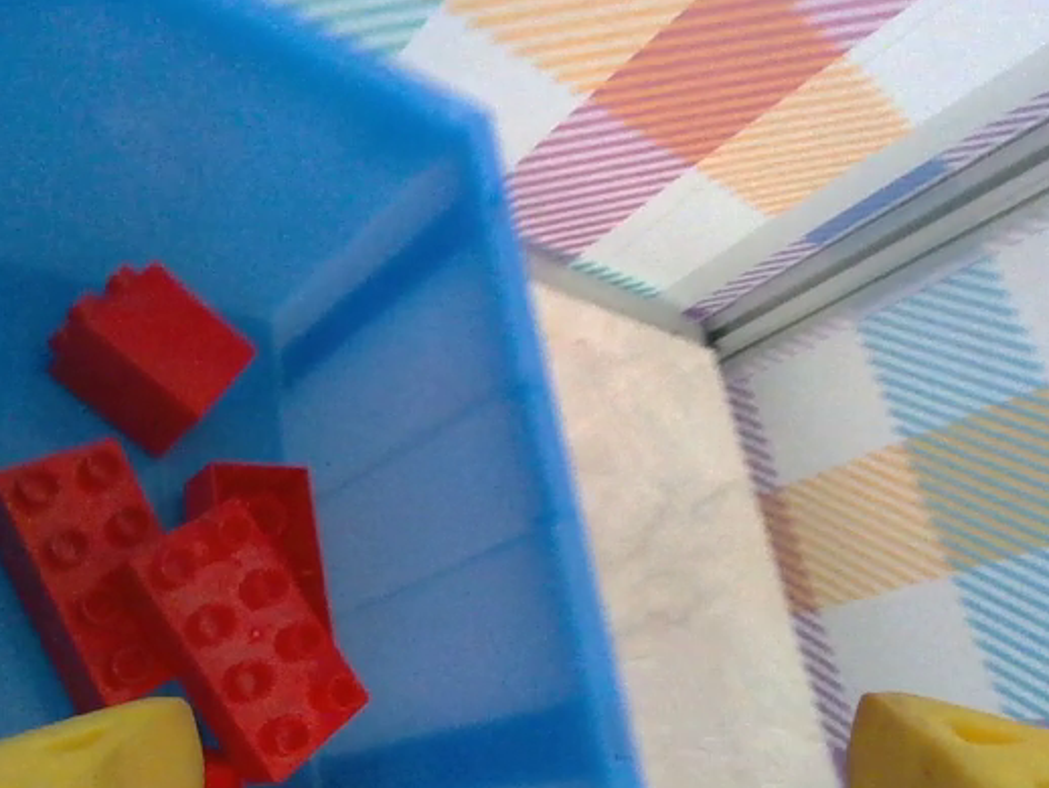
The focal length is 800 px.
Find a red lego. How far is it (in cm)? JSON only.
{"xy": [146, 355], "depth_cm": 21.3}
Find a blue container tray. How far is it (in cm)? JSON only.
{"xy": [92, 112], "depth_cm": 18.0}
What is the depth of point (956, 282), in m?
0.499
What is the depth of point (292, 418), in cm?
27.1
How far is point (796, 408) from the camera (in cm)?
56.5
